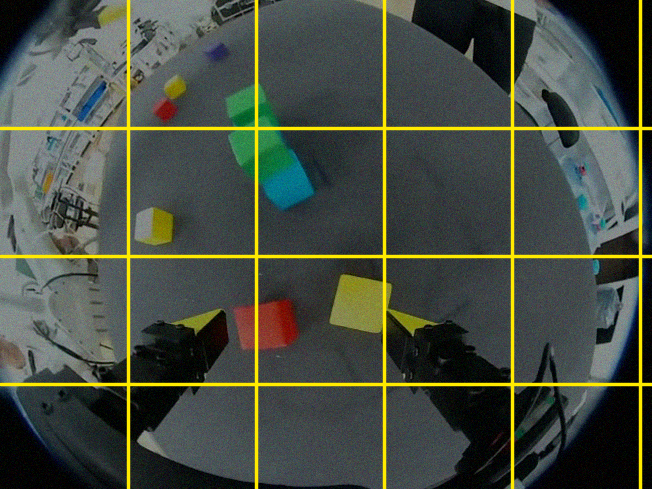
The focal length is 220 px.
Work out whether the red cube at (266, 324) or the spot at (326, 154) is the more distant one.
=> The spot at (326, 154).
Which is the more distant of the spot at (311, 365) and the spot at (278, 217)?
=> The spot at (278, 217).
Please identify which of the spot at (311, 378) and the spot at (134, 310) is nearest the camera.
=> The spot at (311, 378).
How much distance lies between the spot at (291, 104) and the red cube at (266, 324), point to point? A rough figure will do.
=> 21 centimetres.
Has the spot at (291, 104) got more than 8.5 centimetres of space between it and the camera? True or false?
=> True.
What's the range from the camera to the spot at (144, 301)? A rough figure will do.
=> 19 centimetres.
